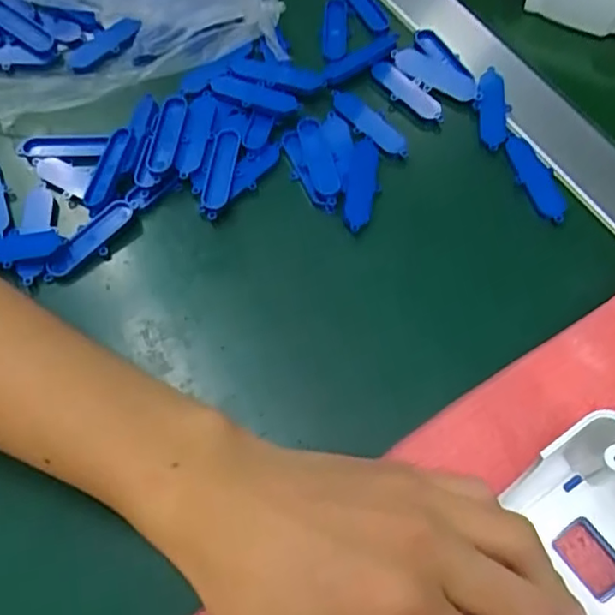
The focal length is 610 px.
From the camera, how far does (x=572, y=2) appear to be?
0.36 m

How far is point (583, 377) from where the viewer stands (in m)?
0.27

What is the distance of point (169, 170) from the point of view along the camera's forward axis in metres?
0.32

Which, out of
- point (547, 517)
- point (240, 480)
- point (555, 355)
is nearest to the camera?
point (240, 480)

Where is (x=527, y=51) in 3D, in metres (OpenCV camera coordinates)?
(0.150, -0.174, 0.413)

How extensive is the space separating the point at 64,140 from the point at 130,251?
0.257 ft

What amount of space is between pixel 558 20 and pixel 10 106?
0.33 m

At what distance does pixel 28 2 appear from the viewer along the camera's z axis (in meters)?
0.34

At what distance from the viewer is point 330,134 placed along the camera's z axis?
33.6 centimetres

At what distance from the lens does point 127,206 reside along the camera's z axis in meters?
0.32

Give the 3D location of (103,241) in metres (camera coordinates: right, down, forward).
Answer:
(-0.106, -0.034, 0.314)

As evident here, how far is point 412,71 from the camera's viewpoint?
35.7 cm

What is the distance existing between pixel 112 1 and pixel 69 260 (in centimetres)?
15.2

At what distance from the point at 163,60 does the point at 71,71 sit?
0.06 metres

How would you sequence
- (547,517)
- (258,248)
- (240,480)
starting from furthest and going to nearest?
(258,248)
(547,517)
(240,480)

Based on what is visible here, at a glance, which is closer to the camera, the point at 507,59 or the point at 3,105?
the point at 3,105

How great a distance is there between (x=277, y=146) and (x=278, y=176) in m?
0.02

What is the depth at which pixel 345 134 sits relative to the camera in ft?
1.10

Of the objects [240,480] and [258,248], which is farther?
[258,248]

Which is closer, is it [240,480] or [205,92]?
[240,480]

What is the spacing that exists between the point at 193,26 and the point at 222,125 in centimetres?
6.3

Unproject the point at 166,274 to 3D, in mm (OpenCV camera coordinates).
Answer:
(-72, -17, 311)

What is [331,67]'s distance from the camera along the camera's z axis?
357mm
